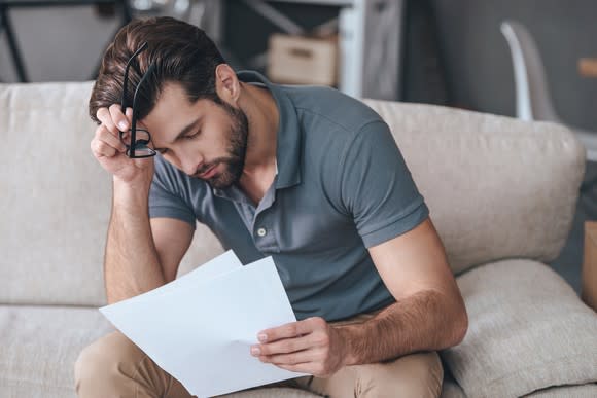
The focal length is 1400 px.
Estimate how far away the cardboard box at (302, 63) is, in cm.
501.2
